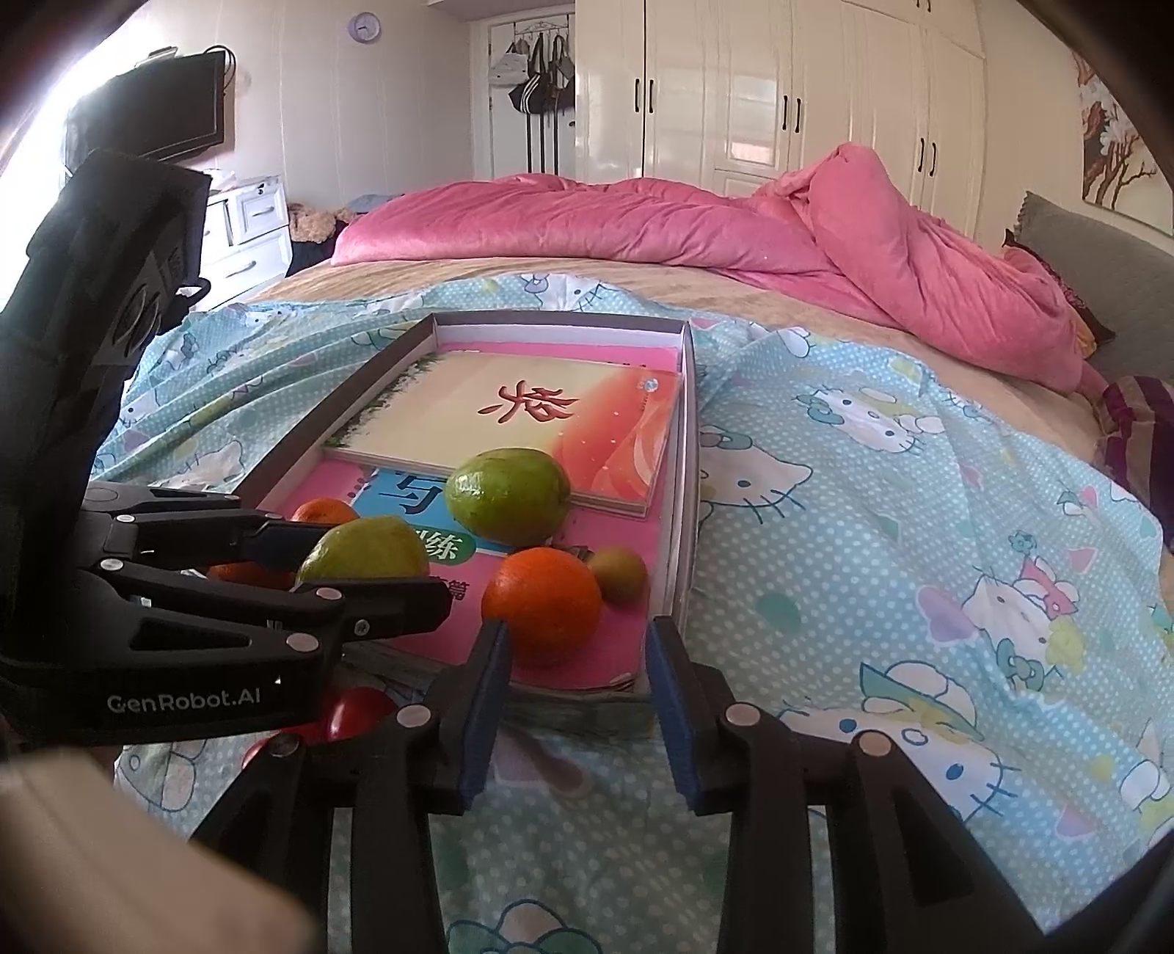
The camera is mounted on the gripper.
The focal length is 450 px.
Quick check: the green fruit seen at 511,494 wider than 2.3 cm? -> yes
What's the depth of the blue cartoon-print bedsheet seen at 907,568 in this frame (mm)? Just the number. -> 164
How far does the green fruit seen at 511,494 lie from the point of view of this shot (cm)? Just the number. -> 17.8
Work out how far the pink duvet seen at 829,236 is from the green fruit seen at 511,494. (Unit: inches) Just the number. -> 24.6
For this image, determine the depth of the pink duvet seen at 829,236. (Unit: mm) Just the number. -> 483
